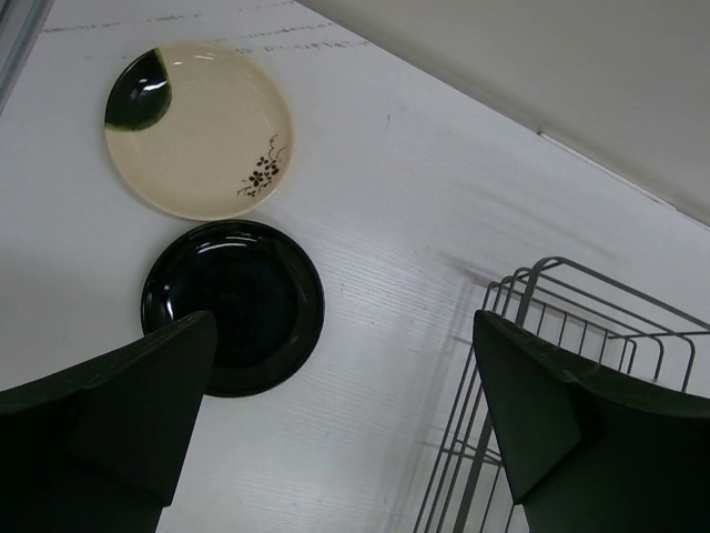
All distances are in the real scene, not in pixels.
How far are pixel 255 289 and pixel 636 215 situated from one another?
46.5 cm

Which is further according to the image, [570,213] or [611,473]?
[570,213]

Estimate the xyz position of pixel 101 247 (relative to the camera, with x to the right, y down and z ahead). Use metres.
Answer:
(-0.208, -0.021, 0.350)

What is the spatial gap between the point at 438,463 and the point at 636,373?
0.917 ft

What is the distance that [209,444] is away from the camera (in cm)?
37.0

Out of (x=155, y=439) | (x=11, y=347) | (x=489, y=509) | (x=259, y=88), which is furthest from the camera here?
(x=489, y=509)

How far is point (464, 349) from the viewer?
0.449 metres

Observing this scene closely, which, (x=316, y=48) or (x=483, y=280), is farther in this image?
(x=483, y=280)

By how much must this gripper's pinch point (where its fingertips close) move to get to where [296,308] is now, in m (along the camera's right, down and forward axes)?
(-0.049, 0.015, 0.236)

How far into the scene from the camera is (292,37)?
40.3 centimetres

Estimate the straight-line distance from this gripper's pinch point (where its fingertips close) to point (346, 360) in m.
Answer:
0.269

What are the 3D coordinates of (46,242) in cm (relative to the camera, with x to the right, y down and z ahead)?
(-24.6, -2.4, 33.8)

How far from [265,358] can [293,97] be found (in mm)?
239

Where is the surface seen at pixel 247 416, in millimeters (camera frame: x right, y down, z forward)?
(-97, 127, 381)

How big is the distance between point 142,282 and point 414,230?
0.829 ft

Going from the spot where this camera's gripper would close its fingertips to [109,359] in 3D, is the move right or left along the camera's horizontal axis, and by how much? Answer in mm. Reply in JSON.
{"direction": "left", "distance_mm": 52}

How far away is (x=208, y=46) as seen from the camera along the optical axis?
370 mm

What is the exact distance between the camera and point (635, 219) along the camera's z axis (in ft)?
1.733

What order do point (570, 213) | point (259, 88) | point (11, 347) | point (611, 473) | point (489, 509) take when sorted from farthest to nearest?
point (570, 213), point (489, 509), point (259, 88), point (11, 347), point (611, 473)

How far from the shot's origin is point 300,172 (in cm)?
40.2

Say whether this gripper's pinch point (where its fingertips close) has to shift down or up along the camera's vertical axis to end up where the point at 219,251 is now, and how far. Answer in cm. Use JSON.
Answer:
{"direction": "up", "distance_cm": 3.4}

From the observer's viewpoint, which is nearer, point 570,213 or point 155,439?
point 155,439

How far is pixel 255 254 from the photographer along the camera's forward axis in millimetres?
376

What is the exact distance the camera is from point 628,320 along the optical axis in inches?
20.43

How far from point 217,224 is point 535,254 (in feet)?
1.103

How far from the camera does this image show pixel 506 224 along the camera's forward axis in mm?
470

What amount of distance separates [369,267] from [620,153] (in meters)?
0.329
